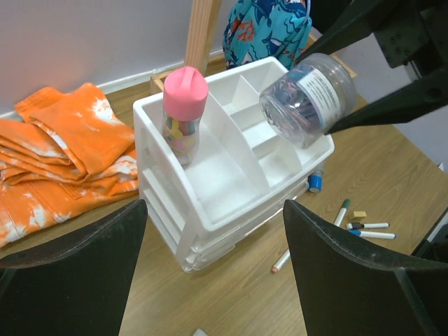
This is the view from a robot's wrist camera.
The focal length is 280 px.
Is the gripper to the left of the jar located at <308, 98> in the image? Yes.
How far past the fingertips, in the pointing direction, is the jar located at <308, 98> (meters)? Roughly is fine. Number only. 0.09
